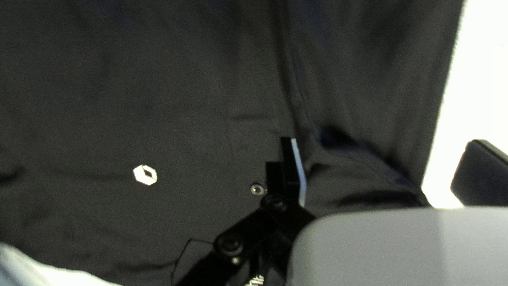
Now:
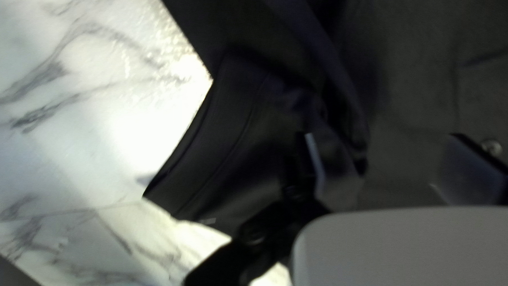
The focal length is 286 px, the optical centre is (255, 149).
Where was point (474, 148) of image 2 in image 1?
on the gripper
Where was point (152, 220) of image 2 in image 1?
out of view
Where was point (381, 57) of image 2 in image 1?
[173, 92]
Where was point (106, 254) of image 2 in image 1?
out of view
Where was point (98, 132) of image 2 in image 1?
out of view
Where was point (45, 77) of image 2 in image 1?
out of view
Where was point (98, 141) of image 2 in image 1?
out of view
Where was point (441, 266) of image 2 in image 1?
on the gripper
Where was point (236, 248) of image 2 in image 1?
on the gripper
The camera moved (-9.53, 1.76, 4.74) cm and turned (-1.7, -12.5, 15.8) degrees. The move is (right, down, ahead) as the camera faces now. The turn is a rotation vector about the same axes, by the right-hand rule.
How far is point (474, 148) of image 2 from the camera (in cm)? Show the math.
In image 1: it moves with the camera, so can't triangulate
Depth by eye ≈ 12.6 cm
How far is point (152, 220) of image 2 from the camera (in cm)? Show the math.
In image 1: out of view, so can't triangulate
Depth by eye ≈ 27.5 cm
